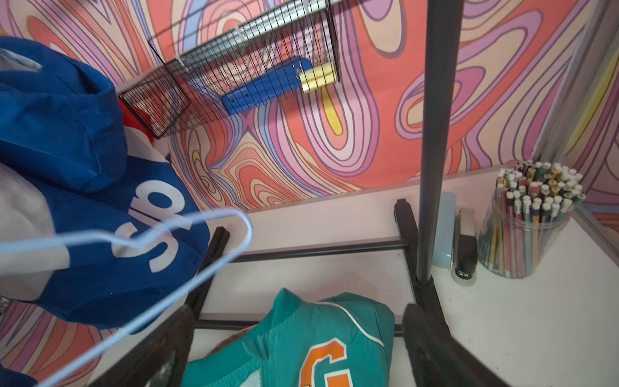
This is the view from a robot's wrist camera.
[INFO] the pencil jar seen at (532,221) minus the teal jacket seen at (301,342) depth: 51mm
[INFO] the surface at (57,43) vs the surface at (90,169) nearer camera: the surface at (90,169)
[INFO] depth reading for the surface at (68,231): 300mm
[INFO] the surface at (217,186) distance from viewpoint: 761mm
[INFO] the surface at (396,16) observed depth: 410mm
[INFO] the surface at (538,365) depth: 314mm
